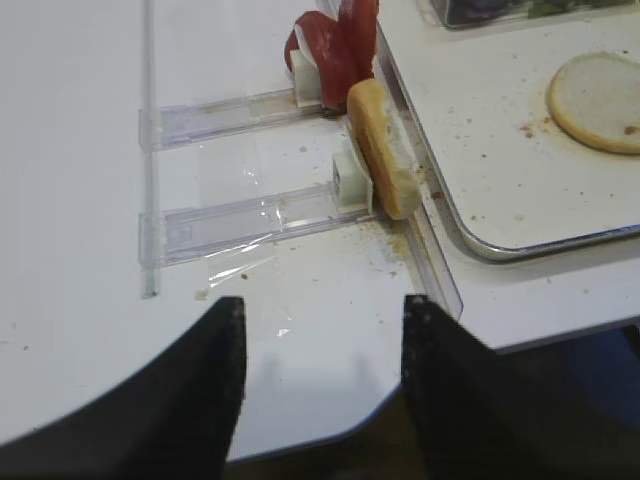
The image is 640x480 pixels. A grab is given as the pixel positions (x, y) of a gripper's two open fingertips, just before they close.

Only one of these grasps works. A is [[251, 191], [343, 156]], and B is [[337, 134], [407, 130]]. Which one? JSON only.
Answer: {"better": "B", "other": "misses"}

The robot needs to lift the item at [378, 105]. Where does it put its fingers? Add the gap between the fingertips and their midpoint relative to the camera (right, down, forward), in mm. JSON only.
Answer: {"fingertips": [[343, 149], [407, 126]], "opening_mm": 41, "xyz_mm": [32, -46, 288]}

